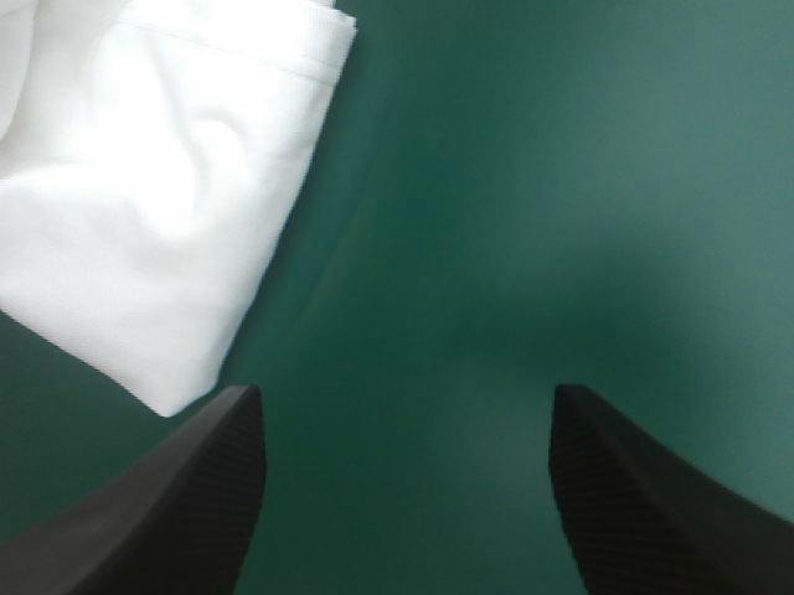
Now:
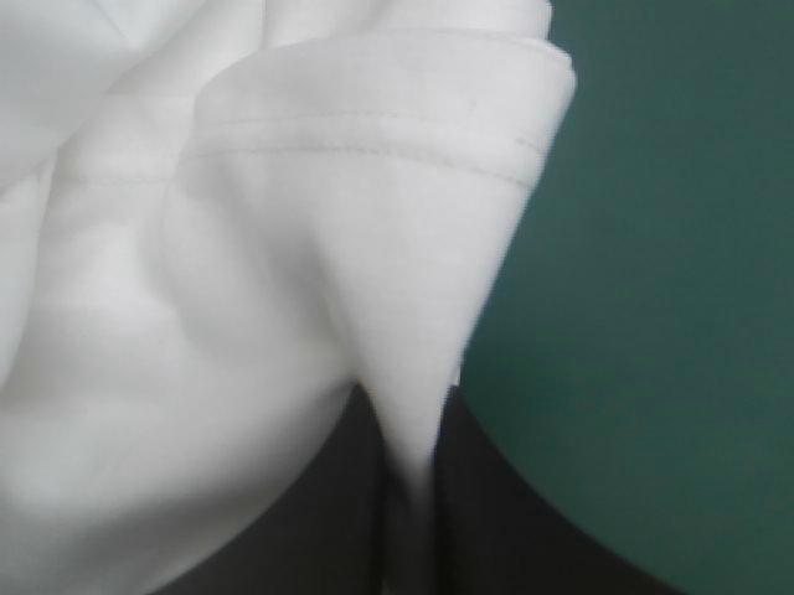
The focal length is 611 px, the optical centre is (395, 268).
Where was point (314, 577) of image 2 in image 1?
on the gripper
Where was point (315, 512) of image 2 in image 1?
on the gripper
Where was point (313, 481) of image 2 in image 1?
on the gripper
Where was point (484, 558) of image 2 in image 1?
on the gripper
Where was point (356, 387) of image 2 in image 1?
moved
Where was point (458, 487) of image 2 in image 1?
on the gripper
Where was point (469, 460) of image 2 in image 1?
on the gripper
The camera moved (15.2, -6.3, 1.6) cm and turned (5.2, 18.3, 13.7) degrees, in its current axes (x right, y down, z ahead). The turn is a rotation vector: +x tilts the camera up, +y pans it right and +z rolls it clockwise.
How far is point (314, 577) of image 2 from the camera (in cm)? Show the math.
Match in image 1: it moves with the camera, so can't triangulate
Depth ≈ 6.2 cm
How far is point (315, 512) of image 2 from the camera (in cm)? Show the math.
Match in image 1: it moves with the camera, so can't triangulate
Depth ≈ 7.6 cm
